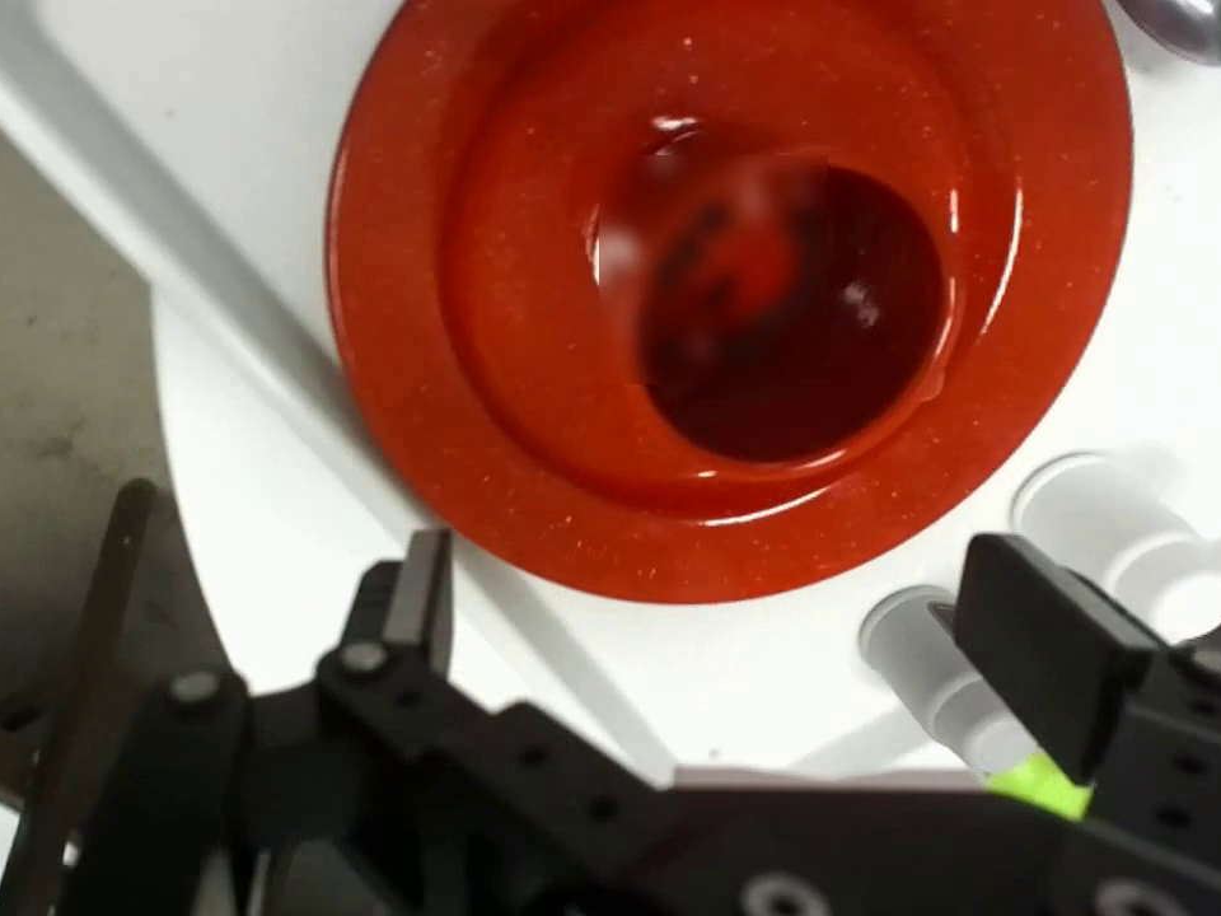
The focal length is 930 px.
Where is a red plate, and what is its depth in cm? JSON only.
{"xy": [669, 472], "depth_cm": 35.6}
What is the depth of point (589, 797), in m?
0.09
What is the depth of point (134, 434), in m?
1.22
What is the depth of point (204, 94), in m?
0.30
